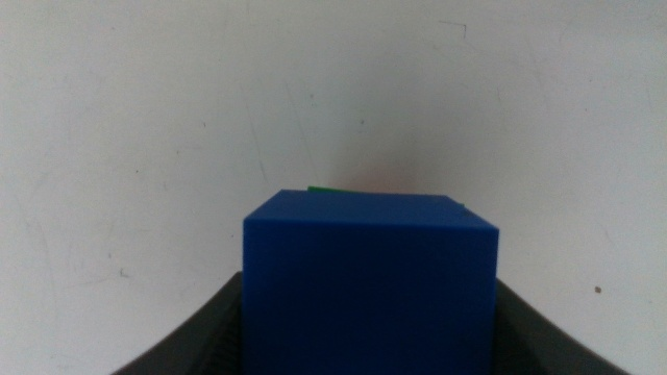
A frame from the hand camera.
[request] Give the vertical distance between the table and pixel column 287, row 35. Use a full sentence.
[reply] Measured up from the table, pixel column 287, row 35 is at 0.0 centimeters.
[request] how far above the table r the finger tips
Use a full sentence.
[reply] The fingertips are 12.2 centimeters off the table.
